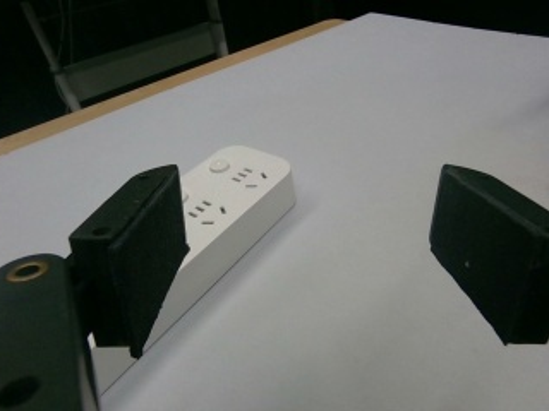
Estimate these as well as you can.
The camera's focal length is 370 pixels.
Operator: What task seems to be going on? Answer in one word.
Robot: Grasping
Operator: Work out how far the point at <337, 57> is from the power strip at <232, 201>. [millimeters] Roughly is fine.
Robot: My estimate is 372 mm.
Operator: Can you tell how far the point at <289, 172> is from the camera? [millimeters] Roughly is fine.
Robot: Roughly 266 mm from the viewpoint.
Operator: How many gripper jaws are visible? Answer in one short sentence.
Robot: There are two gripper jaws visible.
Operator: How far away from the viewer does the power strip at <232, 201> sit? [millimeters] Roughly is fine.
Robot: Somewhere near 248 mm.
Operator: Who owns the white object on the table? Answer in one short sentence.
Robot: I can't tell who owns it from the photo.
